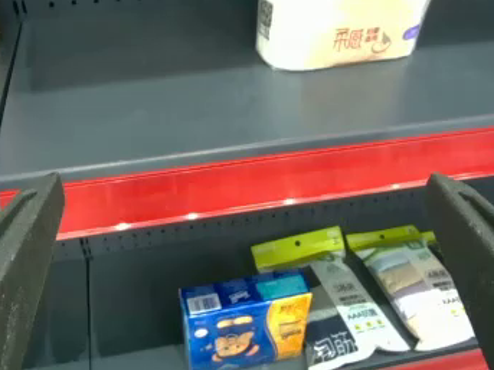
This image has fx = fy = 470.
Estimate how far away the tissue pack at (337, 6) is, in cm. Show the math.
Physical size: about 15.9 cm
Opposite edges: (258, 6), (428, 6)
Size in the image = 428 - 258 = 170 px
Distance = focal length * physical size / size in the image = 470 * 15.9 / 170 = 44.0 cm
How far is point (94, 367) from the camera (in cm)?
69.2
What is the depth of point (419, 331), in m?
0.68
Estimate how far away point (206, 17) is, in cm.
54.1
